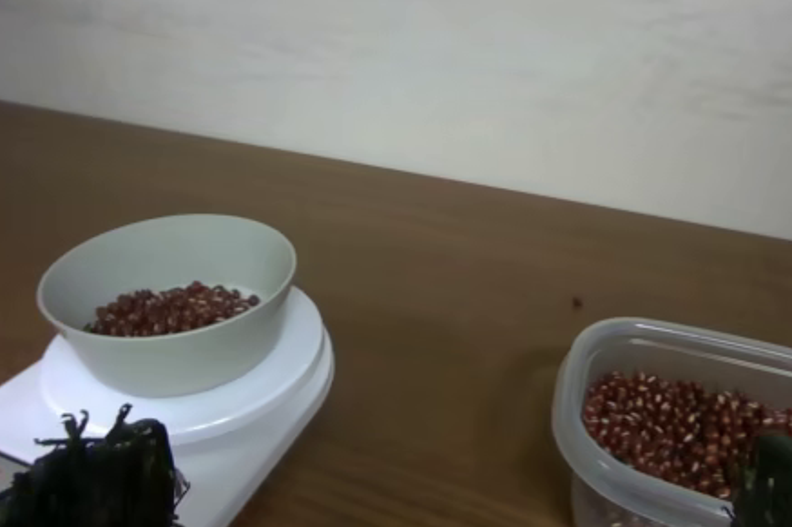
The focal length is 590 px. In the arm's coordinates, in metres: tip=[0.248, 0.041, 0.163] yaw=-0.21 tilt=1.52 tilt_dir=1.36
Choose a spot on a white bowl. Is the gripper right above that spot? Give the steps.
White bowl: at (162, 252)
Where the gripper would land: below the picture
Error right in the picture ≈ -0.173 m
Error up in the picture ≈ 0.233 m
Picture right, in the arm's axes = (cos(yaw), sin(yaw)) = (cos(-0.21), sin(-0.21)) = (0.978, -0.208)
Picture up, in the arm's axes = (-sin(yaw), cos(yaw)) = (0.208, 0.978)
Move = error right · picture right + error up · picture up = -0.173 · (0.978, -0.208) + 0.233 · (0.208, 0.978) = (-0.121, 0.264) m
New position = tip + move = (0.248, 0.041) + (-0.121, 0.264) = (0.127, 0.305) m
Distance to move = √((-0.121)² + 0.264²) = 0.290 m
Lined up (within 0.02 m)? 0.290 ≥ 0.02, so no
